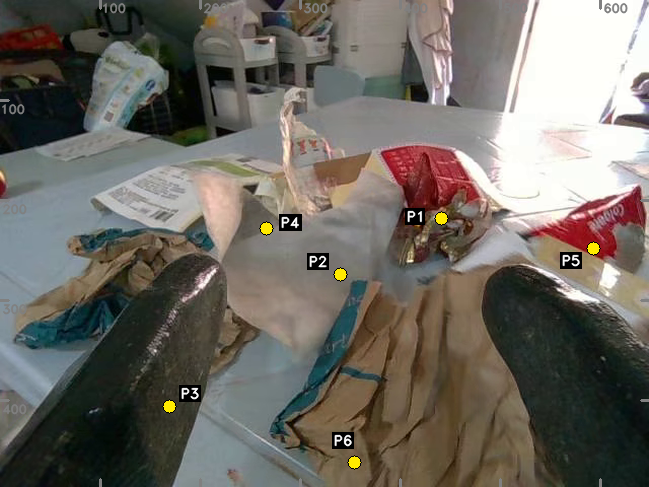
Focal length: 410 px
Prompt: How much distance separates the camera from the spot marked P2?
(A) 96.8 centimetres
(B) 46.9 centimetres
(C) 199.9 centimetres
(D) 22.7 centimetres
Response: (D)

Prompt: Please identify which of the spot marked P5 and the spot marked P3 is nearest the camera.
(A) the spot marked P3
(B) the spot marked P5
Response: (A)

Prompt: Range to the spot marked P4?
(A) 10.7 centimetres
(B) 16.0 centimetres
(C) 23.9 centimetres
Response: (C)

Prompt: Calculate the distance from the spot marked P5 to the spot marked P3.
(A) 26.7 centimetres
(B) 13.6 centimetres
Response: (A)

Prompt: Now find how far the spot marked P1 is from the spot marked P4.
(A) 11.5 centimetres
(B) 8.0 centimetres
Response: (A)

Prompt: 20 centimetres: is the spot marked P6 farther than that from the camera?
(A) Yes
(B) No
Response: (B)

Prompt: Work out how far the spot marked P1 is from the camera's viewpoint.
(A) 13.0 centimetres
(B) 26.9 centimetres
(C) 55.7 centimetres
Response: (B)

